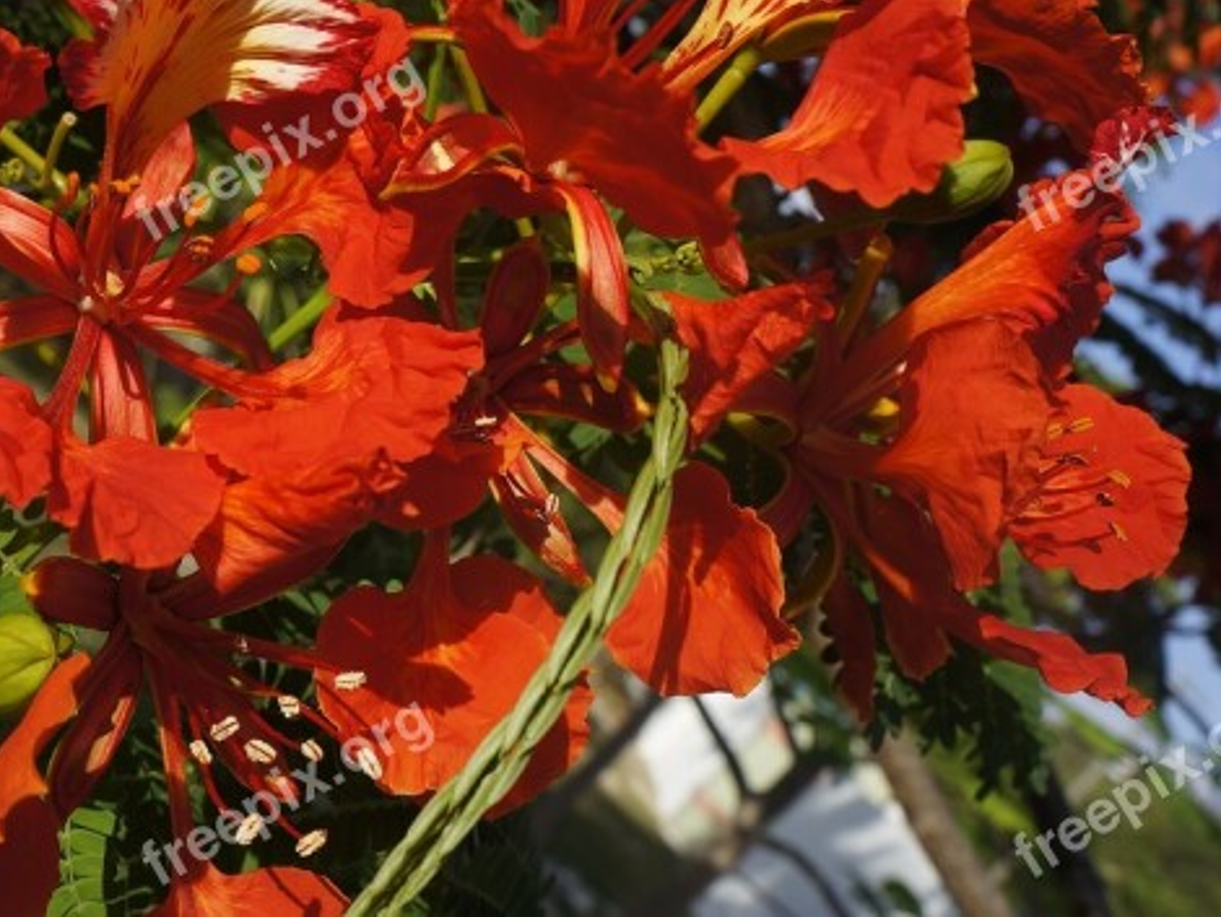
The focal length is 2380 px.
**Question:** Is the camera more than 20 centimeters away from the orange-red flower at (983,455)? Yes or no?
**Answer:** yes

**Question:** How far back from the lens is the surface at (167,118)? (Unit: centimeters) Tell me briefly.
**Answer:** About 36.6 centimeters.

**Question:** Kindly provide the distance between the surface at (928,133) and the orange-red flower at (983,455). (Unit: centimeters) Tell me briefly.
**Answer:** Around 4.7 centimeters.

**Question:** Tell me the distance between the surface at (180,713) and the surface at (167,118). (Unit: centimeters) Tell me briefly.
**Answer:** I'd say 9.1 centimeters.

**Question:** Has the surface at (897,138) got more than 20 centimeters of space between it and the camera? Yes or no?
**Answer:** yes

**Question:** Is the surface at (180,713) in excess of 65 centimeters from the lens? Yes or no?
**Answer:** no

